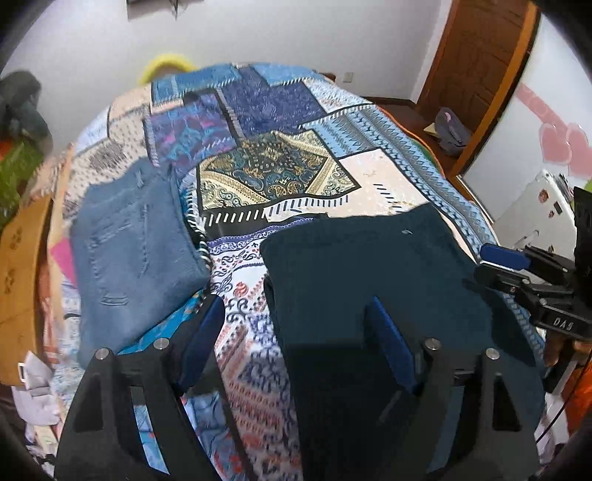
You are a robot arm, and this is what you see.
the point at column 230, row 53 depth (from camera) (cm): 95.6
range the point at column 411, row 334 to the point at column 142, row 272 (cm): 25.5
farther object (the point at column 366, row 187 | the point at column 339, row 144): point at column 339, row 144
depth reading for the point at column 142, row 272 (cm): 20.8
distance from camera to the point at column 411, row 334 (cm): 7.4
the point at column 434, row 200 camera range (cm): 31.3
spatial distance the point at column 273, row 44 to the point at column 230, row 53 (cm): 27.1
